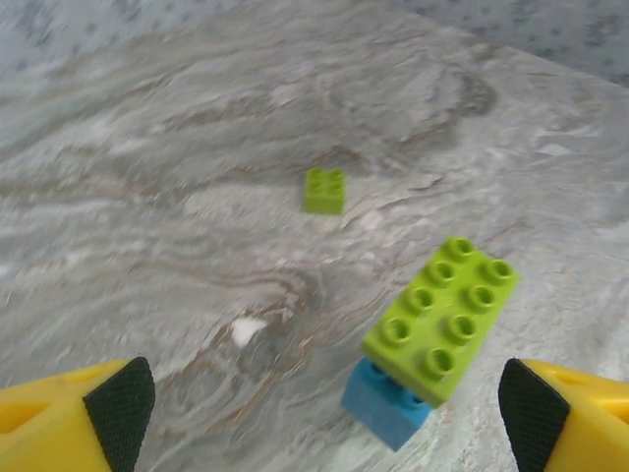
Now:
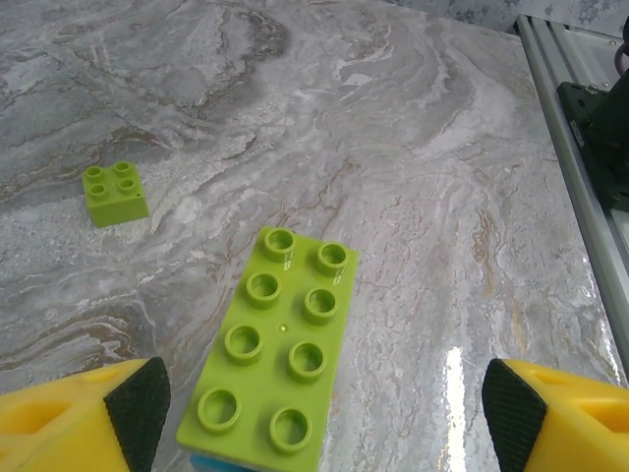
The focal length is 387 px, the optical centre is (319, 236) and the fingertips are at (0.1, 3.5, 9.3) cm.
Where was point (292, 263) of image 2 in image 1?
[465, 265]
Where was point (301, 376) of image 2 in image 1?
[455, 335]
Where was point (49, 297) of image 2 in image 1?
[262, 249]
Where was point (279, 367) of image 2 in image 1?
[440, 326]
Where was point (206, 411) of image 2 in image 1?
[387, 329]
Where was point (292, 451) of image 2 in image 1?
[438, 375]
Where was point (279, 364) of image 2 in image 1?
[440, 324]
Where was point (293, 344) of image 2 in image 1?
[454, 314]
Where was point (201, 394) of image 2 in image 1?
[387, 319]
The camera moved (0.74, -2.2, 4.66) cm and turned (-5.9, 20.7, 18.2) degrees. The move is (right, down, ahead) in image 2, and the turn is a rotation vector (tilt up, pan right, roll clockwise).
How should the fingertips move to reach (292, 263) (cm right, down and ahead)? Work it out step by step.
Same point in image 1: (465, 265)
Lens distortion: small
Corrected for the turn = (465, 265) rotated by (5.9, -20.7, -18.2) degrees = (316, 202)
Shift in y = 202 - 263 = -61 px
Pixels from centre = 202 - 236 = -34 px
Depth = (focal length × move down - pixels from centre × move ahead) / shift = (387 × (-2.2) - (-34) × 4.66) / (-61) = (-851.4 - (-158.44)) / (-61) = -692.96 / (-61) = 11.4 cm
Right of the camera = (x - centre x) × depth / focal length = (292 - 319) × 11.4 / 387 = -0.8 cm
Down from the camera = (y - centre y) × depth / focal length = (263 - 236) × 11.4 / 387 = 0.8 cm
Offset = (right, down, depth) - fingertips = (-0.8, 0.8, 11.4) - (0.1, 3.5, 9.3) = (-0.9, -2.7, 2.1) cm
Between the fingers? no
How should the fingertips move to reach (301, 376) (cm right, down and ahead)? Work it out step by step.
Same point in image 1: (455, 335)
Lens distortion: small
Corrected for the turn = (455, 335) rotated by (5.9, -20.7, -18.2) degrees = (327, 266)
Shift in y = 266 - 376 = -110 px
Pixels from centre = 266 - 236 = 30 px
Depth = (focal length × move down - pixels from centre × move ahead) / shift = (387 × (-2.2) - 30 × 4.66) / (-110) = (-851.4 - 139.8) / (-110) = -991.2 / (-110) = 9.0 cm
Right of the camera = (x - centre x) × depth / focal length = (301 - 319) × 9.0 / 387 = -0.4 cm
Down from the camera = (y - centre y) × depth / focal length = (376 - 236) × 9.0 / 387 = 3.3 cm
Offset = (right, down, depth) - fingertips = (-0.4, 3.3, 9.0) - (0.1, 3.5, 9.3) = (-0.5, -0.2, -0.3) cm
Between the fingers? yes
